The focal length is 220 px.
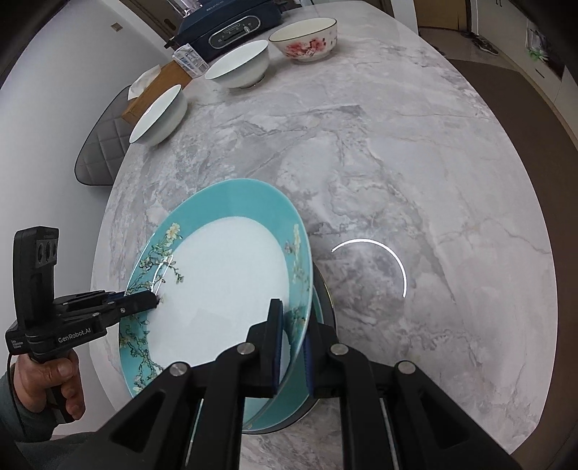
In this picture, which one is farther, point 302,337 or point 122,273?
point 122,273

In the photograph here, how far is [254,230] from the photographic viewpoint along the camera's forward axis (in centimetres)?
16.7

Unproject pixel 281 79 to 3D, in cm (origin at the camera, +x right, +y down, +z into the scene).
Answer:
(-1.4, -26.7, 27.1)

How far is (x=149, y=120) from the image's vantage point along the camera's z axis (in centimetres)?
36.3

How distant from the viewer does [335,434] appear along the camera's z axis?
13.1 centimetres

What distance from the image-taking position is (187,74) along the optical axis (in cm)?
42.5

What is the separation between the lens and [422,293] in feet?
0.46

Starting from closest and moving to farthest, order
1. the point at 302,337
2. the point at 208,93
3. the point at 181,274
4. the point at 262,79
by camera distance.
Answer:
the point at 302,337, the point at 181,274, the point at 262,79, the point at 208,93

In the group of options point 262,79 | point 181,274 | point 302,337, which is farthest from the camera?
point 262,79

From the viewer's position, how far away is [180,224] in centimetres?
20.2

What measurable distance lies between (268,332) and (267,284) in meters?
0.06

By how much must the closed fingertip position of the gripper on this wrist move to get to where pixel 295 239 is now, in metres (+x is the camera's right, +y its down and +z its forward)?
(0.002, -0.043, -0.004)

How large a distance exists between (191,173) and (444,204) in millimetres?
307

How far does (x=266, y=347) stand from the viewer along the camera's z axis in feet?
0.27

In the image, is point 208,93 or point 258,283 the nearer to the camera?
point 258,283

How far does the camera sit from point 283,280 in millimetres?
141

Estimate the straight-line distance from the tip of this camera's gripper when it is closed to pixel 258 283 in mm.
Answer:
35

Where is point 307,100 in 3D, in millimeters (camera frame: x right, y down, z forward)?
(23, -191, 234)

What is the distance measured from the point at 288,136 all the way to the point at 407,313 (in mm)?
213

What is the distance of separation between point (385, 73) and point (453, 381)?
0.34m

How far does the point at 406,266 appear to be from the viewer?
14.9 cm

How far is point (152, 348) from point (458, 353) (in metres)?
0.26

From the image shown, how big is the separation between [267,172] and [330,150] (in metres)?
0.07

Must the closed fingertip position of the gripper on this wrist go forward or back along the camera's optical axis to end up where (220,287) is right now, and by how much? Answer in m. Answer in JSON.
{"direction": "forward", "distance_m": 0.039}

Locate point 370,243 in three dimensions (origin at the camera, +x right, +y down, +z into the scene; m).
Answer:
(0.063, -0.006, 0.164)

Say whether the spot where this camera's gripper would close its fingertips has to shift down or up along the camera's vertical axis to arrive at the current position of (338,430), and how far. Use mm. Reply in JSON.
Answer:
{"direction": "down", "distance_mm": 108}

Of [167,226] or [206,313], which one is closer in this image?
[206,313]
